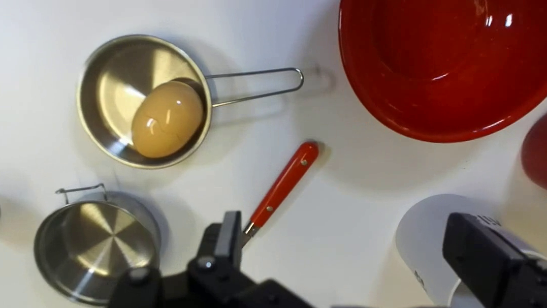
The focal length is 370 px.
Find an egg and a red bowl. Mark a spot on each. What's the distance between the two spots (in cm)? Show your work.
Egg: pixel (168, 116), depth: about 27.0 cm
Red bowl: pixel (455, 62), depth: about 29.2 cm
Difference across the image: about 22.4 cm
Depth difference = 29.2 - 27.0 = 2.2 cm
Total distance = sqrt(difference across the image^2 + depth difference^2) = sqrt(22.4^2 + 2.2^2) = 22.5 cm
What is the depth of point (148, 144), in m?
0.276
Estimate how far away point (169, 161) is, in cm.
29.6
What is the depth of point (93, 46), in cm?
28.8
